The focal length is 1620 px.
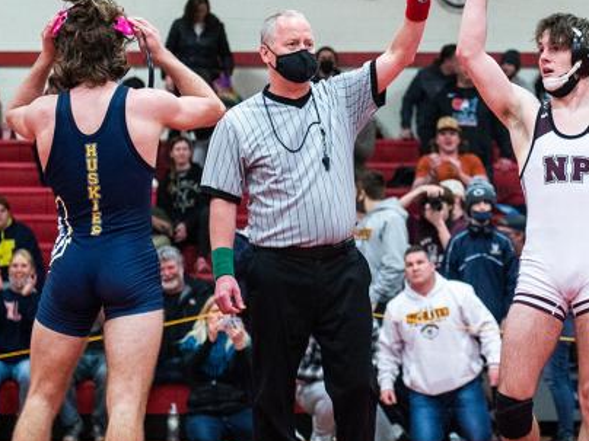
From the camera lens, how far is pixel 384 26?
1927 cm

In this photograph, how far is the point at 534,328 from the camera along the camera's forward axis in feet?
20.9

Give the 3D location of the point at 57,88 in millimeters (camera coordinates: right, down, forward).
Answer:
(-931, -524, 6426)

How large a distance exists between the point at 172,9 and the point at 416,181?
5712mm

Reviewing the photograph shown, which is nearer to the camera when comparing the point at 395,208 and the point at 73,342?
the point at 73,342

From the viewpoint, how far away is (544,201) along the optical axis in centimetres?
646

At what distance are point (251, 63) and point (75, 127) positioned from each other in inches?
510

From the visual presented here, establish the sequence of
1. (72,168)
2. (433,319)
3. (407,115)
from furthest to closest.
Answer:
1. (407,115)
2. (433,319)
3. (72,168)

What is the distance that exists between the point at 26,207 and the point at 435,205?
5.32 meters

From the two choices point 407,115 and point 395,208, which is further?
point 407,115

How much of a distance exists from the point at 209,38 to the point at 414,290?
24.3 ft

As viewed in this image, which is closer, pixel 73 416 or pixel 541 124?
pixel 541 124

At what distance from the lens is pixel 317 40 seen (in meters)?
19.3

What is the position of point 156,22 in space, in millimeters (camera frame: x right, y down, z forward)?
(-1633, -2352, 19227)

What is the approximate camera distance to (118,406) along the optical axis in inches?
242

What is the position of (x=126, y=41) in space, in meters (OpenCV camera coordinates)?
(-0.66, -0.70, 6.35)

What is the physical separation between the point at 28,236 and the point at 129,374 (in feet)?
25.0

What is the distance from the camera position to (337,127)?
265 inches

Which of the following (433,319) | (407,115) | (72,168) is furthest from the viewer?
(407,115)

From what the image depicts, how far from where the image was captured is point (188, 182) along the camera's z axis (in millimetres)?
14812

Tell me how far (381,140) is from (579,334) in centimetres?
1206

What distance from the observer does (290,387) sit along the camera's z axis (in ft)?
22.0

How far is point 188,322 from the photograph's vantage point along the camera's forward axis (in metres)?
12.5
